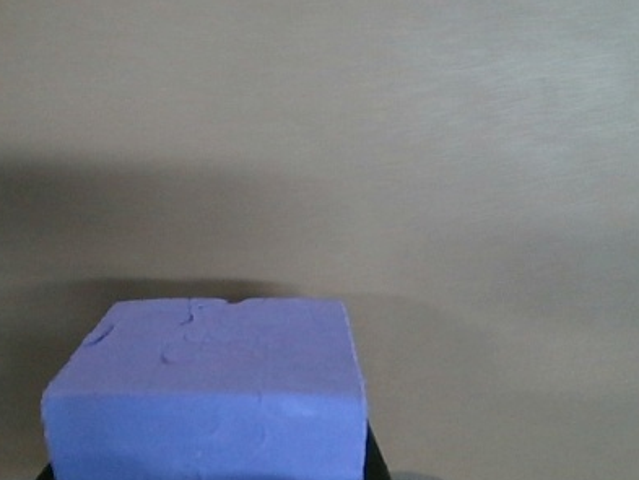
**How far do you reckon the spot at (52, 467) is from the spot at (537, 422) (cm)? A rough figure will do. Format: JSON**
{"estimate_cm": 15}

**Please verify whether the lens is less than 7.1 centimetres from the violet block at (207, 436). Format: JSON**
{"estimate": false}

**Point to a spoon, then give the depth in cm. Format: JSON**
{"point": null, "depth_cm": null}

